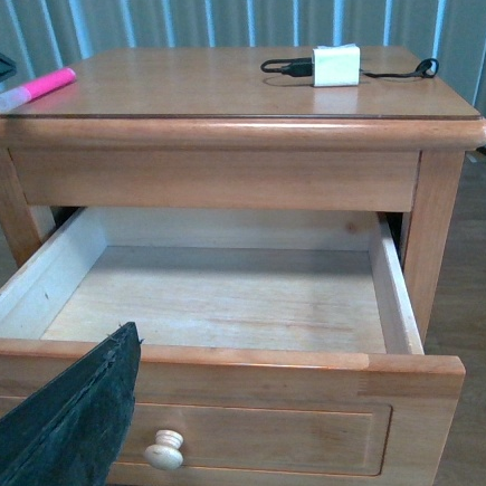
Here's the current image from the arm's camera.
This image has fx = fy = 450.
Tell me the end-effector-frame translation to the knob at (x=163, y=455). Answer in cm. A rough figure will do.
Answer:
It's 8 cm to the left, 19 cm down and 10 cm forward in the gripper's frame.
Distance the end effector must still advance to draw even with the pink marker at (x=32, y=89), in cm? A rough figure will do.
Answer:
Something like 37 cm.
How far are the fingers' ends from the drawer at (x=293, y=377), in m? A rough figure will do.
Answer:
Distance is 0.17 m.
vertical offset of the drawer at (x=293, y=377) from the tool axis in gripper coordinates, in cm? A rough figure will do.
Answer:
Move 13 cm down.
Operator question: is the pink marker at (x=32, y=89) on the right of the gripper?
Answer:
No
